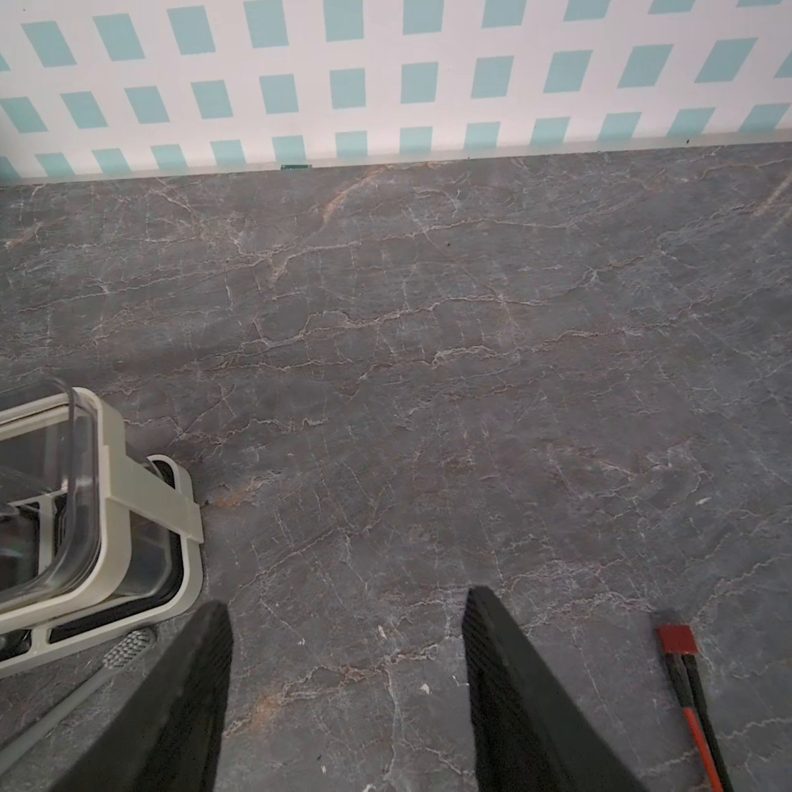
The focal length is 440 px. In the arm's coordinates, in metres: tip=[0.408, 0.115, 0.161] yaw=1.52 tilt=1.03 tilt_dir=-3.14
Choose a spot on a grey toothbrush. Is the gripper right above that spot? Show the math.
Grey toothbrush: at (140, 639)
Spot straight below the gripper: (368, 662)
Error right in the image ≈ -0.120 m
Error up in the image ≈ 0.009 m
Image right, in the arm's axes = (cos(yaw), sin(yaw)) = (cos(1.52), sin(1.52)) = (0.051, 0.999)
Image up, in the arm's axes = (-sin(yaw), cos(yaw)) = (-0.999, 0.051)
Move = error right · image right + error up · image up = -0.120 · (0.051, 0.999) + 0.009 · (-0.999, 0.051) = (-0.015, -0.119) m
New position = tip + move = (0.408, 0.115) + (-0.015, -0.119) = (0.393, -0.004) m
Distance to move = √((-0.015)² + (-0.119)²) = 0.120 m
Lined up (within 0.02 m)? 0.120 ≥ 0.02, so no
